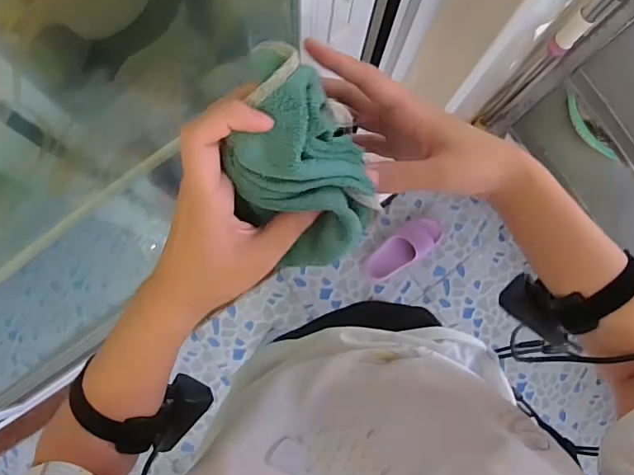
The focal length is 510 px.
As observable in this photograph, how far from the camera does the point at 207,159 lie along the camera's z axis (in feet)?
0.798

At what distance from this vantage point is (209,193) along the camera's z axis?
0.250 metres

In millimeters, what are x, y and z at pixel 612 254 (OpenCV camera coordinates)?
(213, 18, 324)

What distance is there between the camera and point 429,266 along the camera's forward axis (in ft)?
4.741

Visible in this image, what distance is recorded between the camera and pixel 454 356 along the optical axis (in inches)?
19.58

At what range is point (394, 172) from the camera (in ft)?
1.002

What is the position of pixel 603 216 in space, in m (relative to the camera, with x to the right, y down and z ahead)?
(0.723, -0.035, 1.138)

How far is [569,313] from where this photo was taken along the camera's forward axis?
349 mm

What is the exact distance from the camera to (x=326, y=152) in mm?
268

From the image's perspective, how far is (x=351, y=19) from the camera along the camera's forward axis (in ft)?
1.415

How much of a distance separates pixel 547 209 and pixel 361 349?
22.4 cm

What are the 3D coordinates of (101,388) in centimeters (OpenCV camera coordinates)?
(-14.2, 10.4, 30.8)

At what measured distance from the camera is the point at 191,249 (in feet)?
0.874
